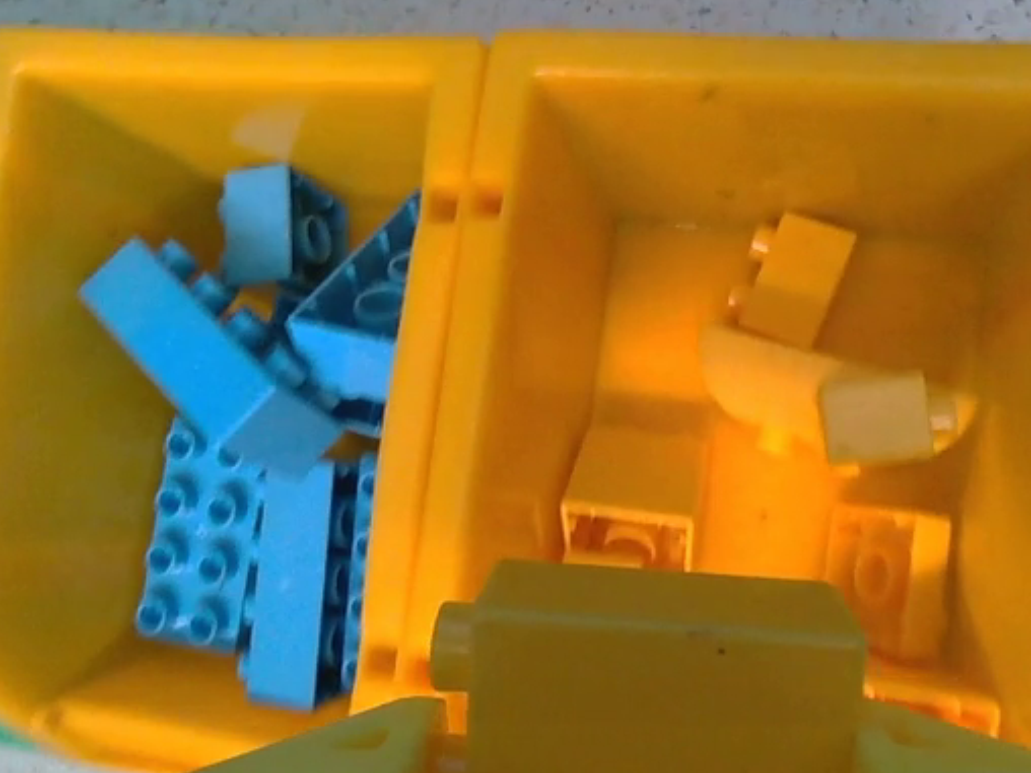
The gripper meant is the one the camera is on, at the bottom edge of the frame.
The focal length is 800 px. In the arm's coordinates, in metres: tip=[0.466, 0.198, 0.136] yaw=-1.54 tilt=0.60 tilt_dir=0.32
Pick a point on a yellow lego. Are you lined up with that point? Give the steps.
Yellow lego: pixel (664, 729)
Going straight down, the gripper lands at: (631, 737)
Gap right in the image ≈ 0.006 m
Gap up in the image ≈ 0.005 m
Image right, in the arm's axes = (cos(yaw), sin(yaw)) = (cos(-1.54), sin(-1.54)) = (0.031, -1.000)
Image up, in the arm's axes = (-sin(yaw), cos(yaw)) = (1.000, 0.031)
Move = gap right * image right + gap up * image up = 0.006 * (0.031, -1.000) + 0.005 * (1.000, 0.031) = (0.005, -0.006) m
New position = tip + move = (0.466, 0.198) + (0.005, -0.006) = (0.471, 0.192) m
Length of the move = sqrt(0.005^2 + (-0.006)^2) = 0.008 m
Lined up (within 0.02 m)? 0.008 < 0.02, so yes
